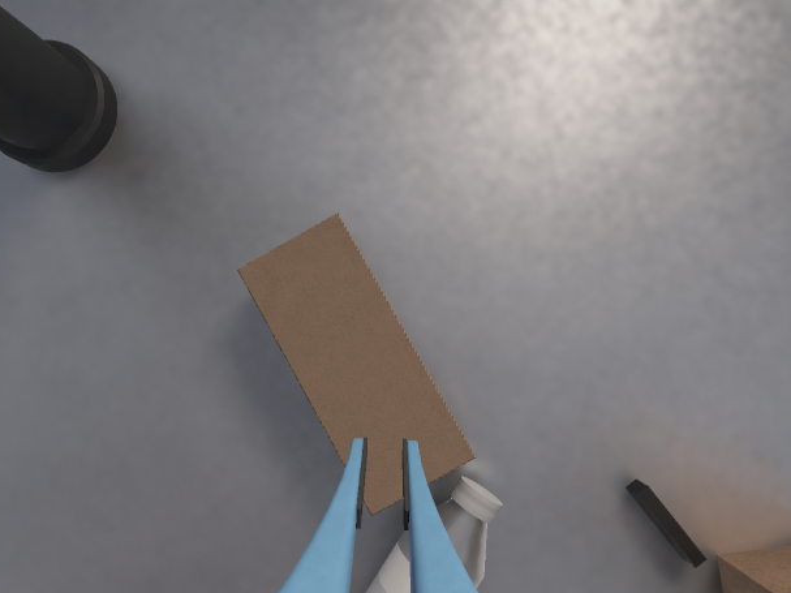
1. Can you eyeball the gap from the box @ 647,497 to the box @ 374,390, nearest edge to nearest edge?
Approx. 112 millimetres.
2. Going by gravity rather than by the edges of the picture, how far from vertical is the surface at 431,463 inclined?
Approx. 90 degrees.
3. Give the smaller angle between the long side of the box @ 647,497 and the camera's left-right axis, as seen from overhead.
Approx. 52 degrees.
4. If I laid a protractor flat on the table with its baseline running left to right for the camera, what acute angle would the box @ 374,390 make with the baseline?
Approx. 61 degrees.
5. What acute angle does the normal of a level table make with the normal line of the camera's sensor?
Approx. 5 degrees.
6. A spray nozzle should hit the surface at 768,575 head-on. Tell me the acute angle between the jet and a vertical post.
Approx. 90 degrees.
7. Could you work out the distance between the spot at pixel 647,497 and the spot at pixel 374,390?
Approx. 190 millimetres.
